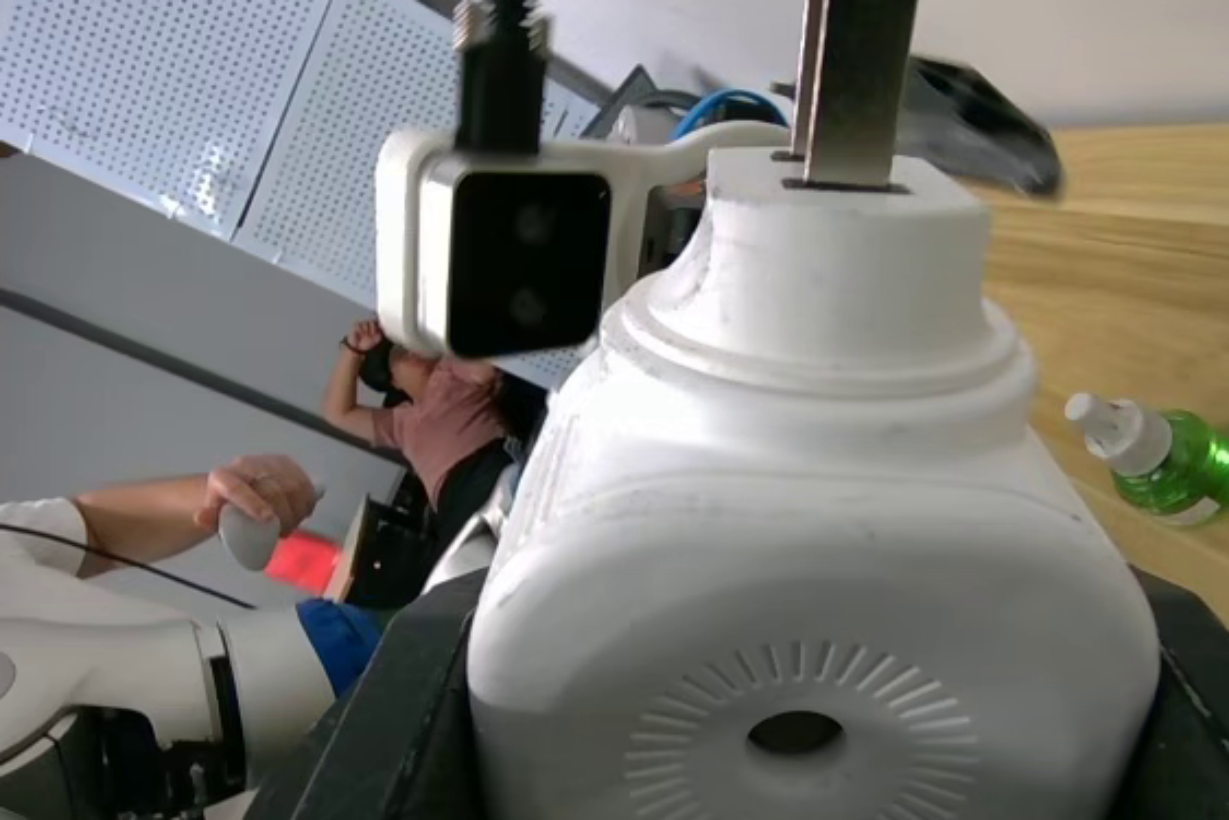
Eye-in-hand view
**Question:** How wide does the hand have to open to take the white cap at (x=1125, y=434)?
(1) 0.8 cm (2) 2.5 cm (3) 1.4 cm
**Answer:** (2) 2.5 cm

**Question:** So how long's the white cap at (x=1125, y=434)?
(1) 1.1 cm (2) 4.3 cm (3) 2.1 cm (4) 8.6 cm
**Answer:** (2) 4.3 cm

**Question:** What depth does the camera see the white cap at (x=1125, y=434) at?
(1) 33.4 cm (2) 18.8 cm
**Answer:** (1) 33.4 cm

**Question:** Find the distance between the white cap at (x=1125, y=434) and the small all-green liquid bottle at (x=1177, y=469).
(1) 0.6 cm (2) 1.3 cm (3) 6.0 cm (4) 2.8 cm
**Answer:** (4) 2.8 cm

